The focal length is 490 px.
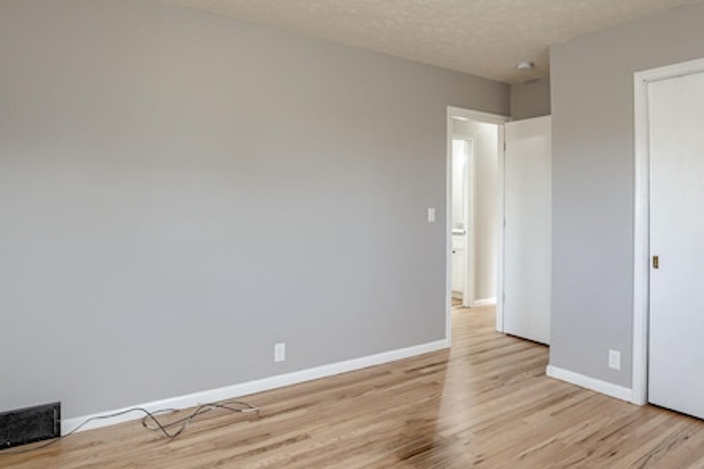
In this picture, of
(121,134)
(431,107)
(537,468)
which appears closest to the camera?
(537,468)

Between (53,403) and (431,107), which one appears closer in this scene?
(53,403)

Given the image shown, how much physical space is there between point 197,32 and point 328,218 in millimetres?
1576

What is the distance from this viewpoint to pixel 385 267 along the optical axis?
4.11m

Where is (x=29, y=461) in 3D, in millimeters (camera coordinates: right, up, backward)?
(-1625, -1146, -2625)

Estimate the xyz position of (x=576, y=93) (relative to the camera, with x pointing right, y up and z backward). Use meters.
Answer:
(1.68, 1.06, -3.49)

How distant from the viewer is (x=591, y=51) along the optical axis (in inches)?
132

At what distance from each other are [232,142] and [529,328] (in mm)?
3331

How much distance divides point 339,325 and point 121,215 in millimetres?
1766

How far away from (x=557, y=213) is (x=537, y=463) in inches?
74.7

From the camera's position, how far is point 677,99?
9.63 ft

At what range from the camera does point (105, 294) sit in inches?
118

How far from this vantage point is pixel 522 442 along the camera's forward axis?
2716mm

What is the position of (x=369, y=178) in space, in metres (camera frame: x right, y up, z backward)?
(0.15, 0.46, -3.99)

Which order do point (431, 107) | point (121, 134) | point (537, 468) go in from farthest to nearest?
point (431, 107) > point (121, 134) > point (537, 468)

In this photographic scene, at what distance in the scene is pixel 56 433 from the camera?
9.36ft

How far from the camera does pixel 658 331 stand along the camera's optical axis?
3.13 m

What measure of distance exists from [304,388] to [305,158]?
5.55 ft

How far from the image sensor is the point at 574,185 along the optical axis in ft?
11.6

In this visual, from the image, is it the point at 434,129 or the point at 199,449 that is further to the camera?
the point at 434,129

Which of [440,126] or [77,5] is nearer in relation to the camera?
[77,5]

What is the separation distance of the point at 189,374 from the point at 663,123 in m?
3.50

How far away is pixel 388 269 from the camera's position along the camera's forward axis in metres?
4.13
